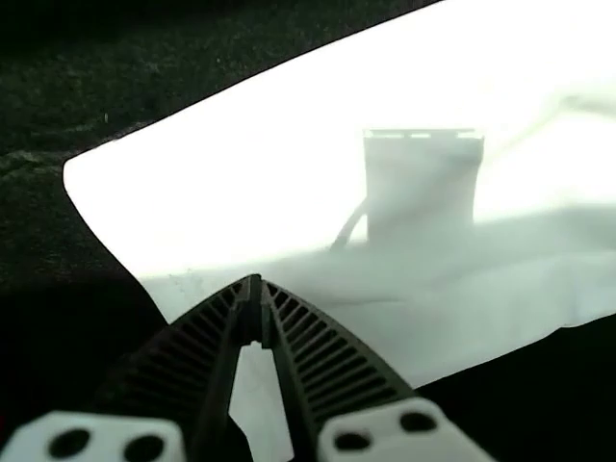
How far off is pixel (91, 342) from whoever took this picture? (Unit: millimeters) It's 186 millimeters away.
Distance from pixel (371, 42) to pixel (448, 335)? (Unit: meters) About 0.119 meters.
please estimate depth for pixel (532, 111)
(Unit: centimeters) Around 14.6 centimeters.
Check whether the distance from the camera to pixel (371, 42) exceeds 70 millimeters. yes
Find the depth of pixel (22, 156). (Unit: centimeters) 14.8 centimeters, roughly.
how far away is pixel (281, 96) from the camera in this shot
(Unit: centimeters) Estimated at 14.2 centimeters.
